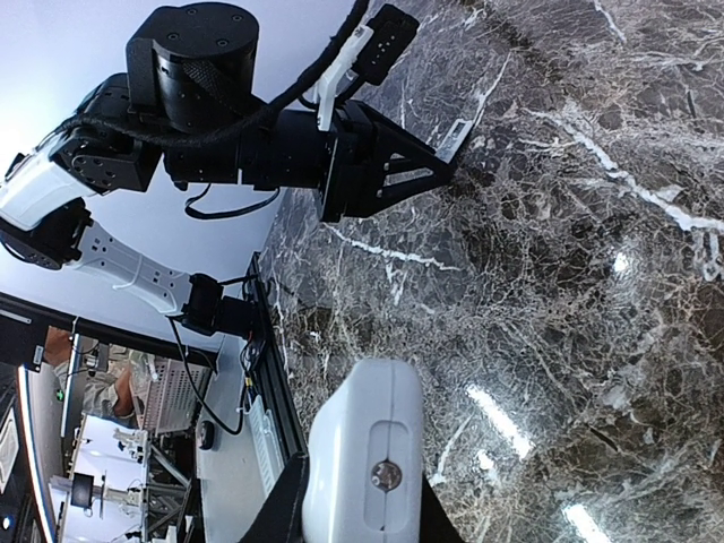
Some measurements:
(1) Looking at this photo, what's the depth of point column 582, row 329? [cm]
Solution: Maybe 16.3 cm.
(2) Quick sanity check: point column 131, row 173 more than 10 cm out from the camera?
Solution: Yep.
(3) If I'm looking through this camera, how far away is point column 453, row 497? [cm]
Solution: I'd say 19.8 cm.
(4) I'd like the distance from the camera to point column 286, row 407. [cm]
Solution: The camera is 44.7 cm from point column 286, row 407.
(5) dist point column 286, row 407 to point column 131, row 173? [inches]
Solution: About 12.9 in, straight-line.
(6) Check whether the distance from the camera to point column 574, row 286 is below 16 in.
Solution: Yep.
